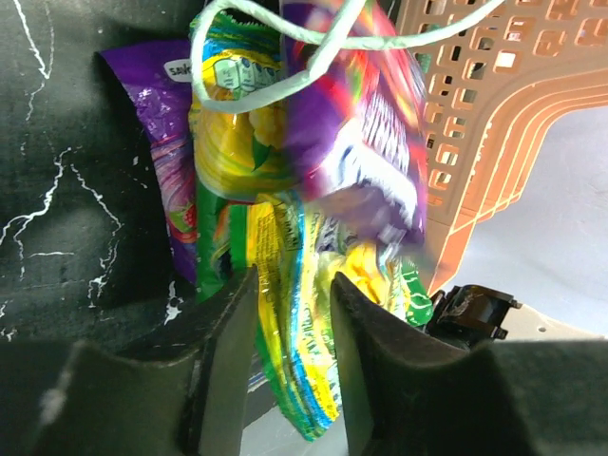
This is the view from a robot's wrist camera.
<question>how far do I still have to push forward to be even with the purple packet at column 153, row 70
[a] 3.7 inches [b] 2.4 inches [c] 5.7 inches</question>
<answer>b</answer>
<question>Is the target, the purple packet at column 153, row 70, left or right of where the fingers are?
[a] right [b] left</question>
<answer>b</answer>
